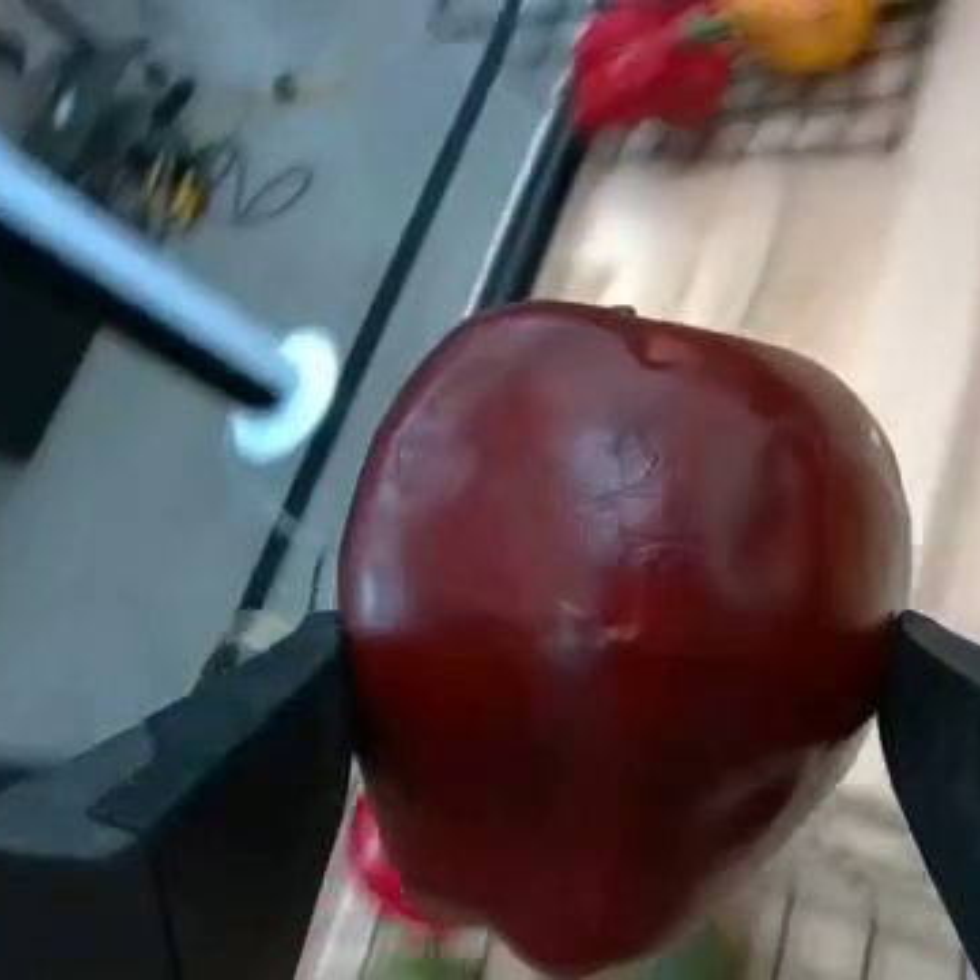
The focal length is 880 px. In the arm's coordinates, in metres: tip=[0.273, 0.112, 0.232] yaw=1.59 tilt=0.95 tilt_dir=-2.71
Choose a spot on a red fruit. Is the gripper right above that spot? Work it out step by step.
Red fruit: at (630, 532)
Spot straight below the gripper: (619, 651)
Offset right in the image ≈ 0.013 m
Offset up in the image ≈ 0.002 m
Image right, in the arm's axes = (cos(yaw), sin(yaw)) = (cos(1.59), sin(1.59)) = (-0.019, 1.000)
Image up, in the arm's axes = (-sin(yaw), cos(yaw)) = (-1.000, -0.019)
Move = offset right × image right + offset up × image up = 0.013 × (-0.019, 1.000) + 0.002 × (-1.000, -0.019) = (-0.002, 0.013) m
New position = tip + move = (0.273, 0.112) + (-0.002, 0.013) = (0.271, 0.125) m
Length of the move = √((-0.002)² + 0.013²) = 0.013 m
Lined up (within 0.02 m)? 0.013 < 0.02, so yes
